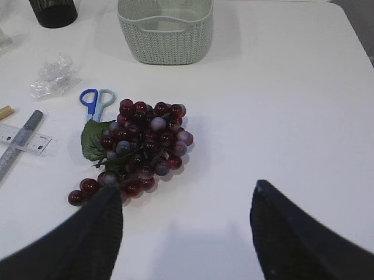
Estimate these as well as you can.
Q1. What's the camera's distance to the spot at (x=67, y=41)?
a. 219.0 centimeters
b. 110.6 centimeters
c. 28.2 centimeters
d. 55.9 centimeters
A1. d. 55.9 centimeters

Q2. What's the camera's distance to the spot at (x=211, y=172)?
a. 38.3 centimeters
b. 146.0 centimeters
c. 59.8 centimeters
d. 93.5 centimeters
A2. a. 38.3 centimeters

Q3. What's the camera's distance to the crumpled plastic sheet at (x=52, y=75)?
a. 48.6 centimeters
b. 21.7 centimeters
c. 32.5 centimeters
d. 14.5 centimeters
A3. a. 48.6 centimeters

